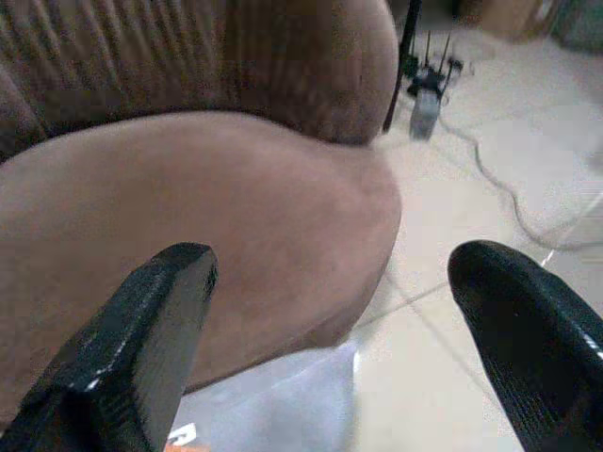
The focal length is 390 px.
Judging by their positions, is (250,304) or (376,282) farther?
(376,282)

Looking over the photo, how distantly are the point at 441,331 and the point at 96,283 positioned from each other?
728 millimetres

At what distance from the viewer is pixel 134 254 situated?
1.502 feet

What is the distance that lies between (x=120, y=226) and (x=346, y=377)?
0.33m

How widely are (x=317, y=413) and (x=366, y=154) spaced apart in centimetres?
44.6

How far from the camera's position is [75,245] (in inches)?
18.22

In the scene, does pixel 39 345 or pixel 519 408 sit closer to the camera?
pixel 519 408

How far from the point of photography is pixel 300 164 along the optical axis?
616 millimetres

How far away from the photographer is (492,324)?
0.280ft

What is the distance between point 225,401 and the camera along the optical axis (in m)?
0.38

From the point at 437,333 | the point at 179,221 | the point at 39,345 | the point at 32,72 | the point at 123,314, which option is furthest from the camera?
the point at 437,333

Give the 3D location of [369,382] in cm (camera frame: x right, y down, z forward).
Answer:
(13.7, 32.4, 78.3)

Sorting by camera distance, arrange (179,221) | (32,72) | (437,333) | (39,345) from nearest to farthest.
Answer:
(39,345), (179,221), (32,72), (437,333)

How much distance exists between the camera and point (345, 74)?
2.110 ft

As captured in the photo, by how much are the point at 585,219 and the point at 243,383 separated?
3.997 ft

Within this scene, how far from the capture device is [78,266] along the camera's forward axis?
443mm

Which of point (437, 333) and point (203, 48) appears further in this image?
point (437, 333)

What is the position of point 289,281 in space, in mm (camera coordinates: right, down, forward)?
(-17, 68, 470)

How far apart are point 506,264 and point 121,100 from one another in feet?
2.50

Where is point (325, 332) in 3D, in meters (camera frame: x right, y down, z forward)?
(0.029, 0.139, 0.494)

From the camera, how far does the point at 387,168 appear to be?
2.201ft

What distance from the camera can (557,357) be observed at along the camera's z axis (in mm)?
64

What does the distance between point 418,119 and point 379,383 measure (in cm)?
105.5
